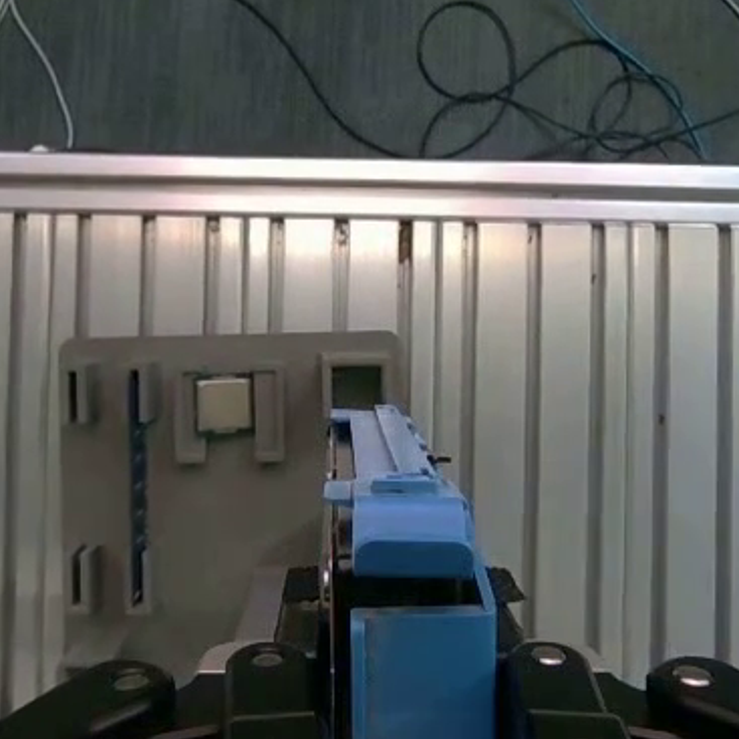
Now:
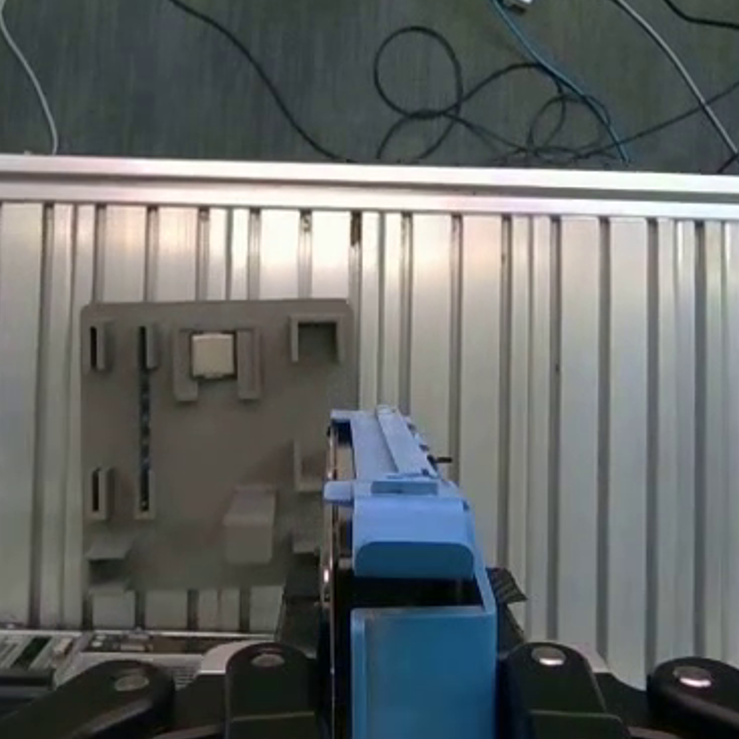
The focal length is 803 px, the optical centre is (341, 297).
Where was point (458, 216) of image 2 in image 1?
[535, 225]
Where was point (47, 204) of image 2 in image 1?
[18, 214]
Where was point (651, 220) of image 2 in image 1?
out of view
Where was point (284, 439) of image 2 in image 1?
[315, 512]
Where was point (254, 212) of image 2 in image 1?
[276, 221]
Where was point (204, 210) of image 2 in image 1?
[213, 219]
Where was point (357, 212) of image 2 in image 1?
[406, 221]
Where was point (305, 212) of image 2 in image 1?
[340, 221]
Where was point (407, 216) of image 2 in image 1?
[471, 225]
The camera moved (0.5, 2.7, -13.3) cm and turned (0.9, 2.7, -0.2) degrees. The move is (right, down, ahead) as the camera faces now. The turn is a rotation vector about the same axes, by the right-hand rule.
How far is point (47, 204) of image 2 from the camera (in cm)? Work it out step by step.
Match in image 1: (18, 214)
Lens distortion: small
Without the rotation = (18, 214) rotated by (-0.9, -2.7, 0.2) degrees = (-26, 224)
Parallax in x = -26 - 47 = -73 px
Pixels from centre = -26 - 341 = -367 px
Depth = (focal length · move right - pixels from centre · move ahead) / parallax = (803 · 0.5 - (-367) · (-13.3)) / (-73) = (401.5 - 4881.1) / (-73) = -4479.6 / (-73) = 61.4 cm
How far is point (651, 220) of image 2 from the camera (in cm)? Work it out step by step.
Match in image 1: out of view, so can't triangulate
Depth by eye ≈ 64.4 cm
